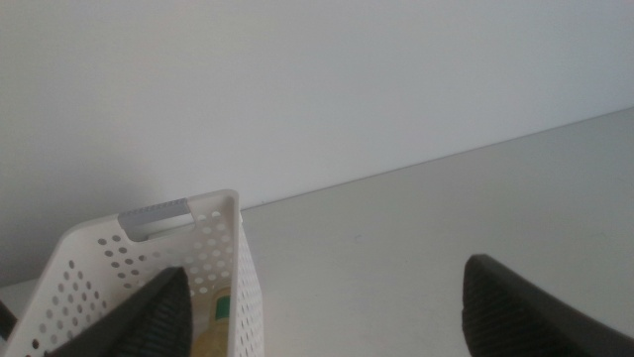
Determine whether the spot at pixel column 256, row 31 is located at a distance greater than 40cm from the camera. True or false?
True.

